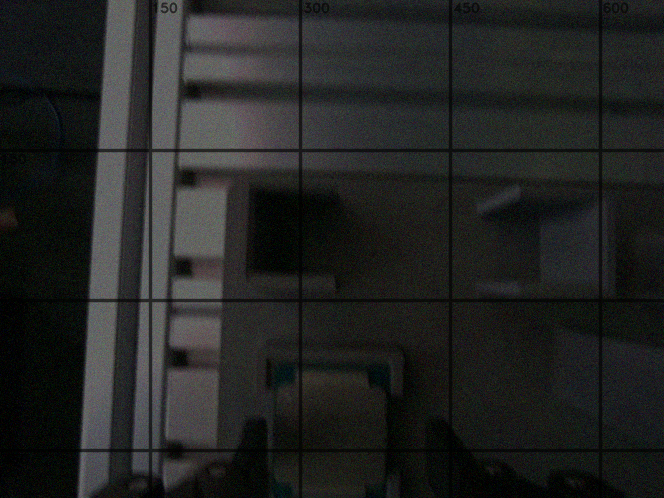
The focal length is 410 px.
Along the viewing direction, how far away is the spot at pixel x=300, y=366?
16.1 cm

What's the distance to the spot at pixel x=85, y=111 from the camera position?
104.3 cm

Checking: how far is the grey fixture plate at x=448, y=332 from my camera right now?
17.3 cm

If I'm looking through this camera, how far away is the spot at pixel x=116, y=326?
17.9 cm

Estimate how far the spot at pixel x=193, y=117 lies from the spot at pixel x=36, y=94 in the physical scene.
101.2 cm

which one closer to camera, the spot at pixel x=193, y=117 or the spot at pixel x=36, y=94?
the spot at pixel x=193, y=117

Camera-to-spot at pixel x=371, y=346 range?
17.2 cm

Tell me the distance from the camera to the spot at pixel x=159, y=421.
17.8 cm

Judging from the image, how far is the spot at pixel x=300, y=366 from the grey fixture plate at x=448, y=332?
6.3 cm

